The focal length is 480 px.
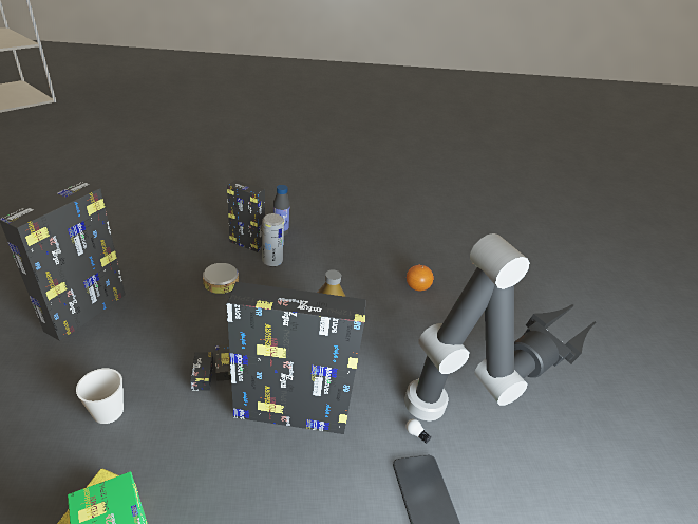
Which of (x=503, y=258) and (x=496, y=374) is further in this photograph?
(x=496, y=374)

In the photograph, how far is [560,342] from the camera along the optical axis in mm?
911

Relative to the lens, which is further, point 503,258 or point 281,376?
point 281,376

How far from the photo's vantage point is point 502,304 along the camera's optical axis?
0.764 metres

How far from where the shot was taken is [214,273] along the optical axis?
3.706 feet

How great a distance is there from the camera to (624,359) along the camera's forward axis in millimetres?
1107

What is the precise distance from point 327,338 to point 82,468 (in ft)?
1.515

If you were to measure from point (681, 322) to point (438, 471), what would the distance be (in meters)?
0.821

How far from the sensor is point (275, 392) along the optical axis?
2.642ft

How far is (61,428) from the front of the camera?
799mm

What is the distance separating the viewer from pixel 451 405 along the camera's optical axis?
94.5 centimetres

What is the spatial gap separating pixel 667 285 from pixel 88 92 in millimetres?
2328

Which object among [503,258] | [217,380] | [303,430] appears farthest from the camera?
[217,380]

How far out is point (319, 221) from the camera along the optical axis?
4.703 ft

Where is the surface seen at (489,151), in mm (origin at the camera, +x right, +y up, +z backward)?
(573, 452, -2004)

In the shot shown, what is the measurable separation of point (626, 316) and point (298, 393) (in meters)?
0.895

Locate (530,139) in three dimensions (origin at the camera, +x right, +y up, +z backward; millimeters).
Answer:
(794, 535, -2157)
